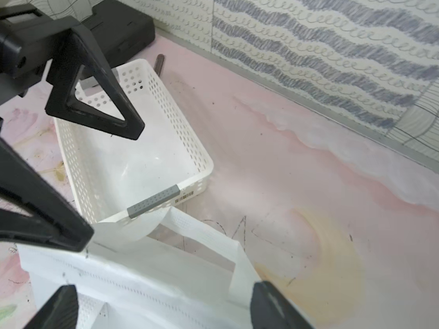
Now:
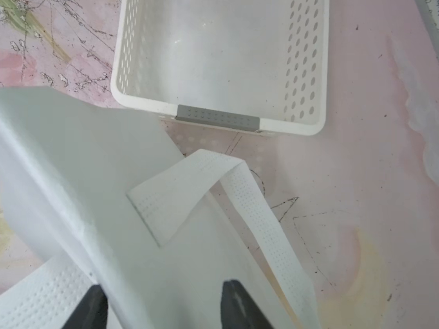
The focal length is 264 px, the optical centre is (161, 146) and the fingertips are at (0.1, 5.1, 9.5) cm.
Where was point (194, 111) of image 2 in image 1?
[137, 206]
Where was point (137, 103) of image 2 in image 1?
[101, 223]
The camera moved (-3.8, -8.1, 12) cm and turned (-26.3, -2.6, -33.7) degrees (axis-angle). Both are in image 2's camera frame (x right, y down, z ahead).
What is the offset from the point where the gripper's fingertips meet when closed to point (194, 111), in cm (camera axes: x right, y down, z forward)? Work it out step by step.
Match in image 1: (137, 206)
Lens distortion: small, but non-square pixels can throw off triangulation
Estimated depth ≈ 25.0 cm
Right of the camera ≈ 3.1 cm
Down from the camera ≈ -3.1 cm
From the fingertips = (right, down, depth) - fingertips = (3.1, -3.1, 25.0) - (0.1, 5.1, 9.5) = (3.0, -8.2, 15.5) cm
Between the fingers? no
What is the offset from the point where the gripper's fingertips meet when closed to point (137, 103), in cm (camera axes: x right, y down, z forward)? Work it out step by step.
Match in image 1: (101, 223)
Lens distortion: small, but non-square pixels can throw off triangulation
Estimated depth ≈ 24.5 cm
Right of the camera ≈ -2.3 cm
Down from the camera ≈ -3.7 cm
From the fingertips = (right, down, depth) - fingertips = (-2.3, -3.7, 24.5) - (0.1, 5.1, 9.5) = (-2.4, -8.8, 15.0) cm
Between the fingers? no
